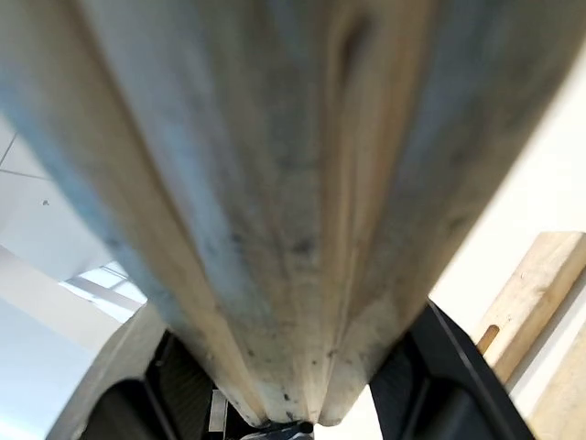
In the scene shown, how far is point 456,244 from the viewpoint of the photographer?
0.048 meters

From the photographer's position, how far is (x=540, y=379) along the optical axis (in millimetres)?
209

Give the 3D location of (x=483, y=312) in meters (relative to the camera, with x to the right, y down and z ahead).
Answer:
(0.193, 0.076, 0.279)

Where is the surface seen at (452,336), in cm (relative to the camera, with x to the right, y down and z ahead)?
(3.5, 2.1, 6.0)

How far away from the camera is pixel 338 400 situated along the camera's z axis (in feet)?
0.248

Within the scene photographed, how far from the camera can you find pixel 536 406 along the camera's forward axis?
18.3 cm

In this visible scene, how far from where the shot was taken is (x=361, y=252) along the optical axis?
0.047 metres

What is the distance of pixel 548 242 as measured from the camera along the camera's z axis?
0.234m

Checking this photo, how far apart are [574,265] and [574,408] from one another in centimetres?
11.3

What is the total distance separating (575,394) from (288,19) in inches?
10.03

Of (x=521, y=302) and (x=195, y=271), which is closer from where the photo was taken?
(x=195, y=271)

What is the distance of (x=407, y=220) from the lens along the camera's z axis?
0.044 meters

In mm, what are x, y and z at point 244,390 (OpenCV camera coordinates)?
(-12, 40, 73)

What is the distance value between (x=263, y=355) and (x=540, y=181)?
36.3 cm

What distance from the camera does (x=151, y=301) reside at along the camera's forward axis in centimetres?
5.5

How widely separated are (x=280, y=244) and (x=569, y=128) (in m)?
0.399

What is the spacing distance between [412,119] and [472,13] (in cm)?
1.2

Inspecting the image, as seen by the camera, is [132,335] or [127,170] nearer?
[127,170]

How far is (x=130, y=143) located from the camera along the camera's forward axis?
3.7 centimetres

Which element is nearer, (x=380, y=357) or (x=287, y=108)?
(x=287, y=108)

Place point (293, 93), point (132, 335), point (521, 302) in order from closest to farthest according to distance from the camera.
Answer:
point (293, 93) < point (132, 335) < point (521, 302)

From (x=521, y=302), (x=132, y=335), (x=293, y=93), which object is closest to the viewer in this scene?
(x=293, y=93)

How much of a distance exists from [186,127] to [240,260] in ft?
0.071
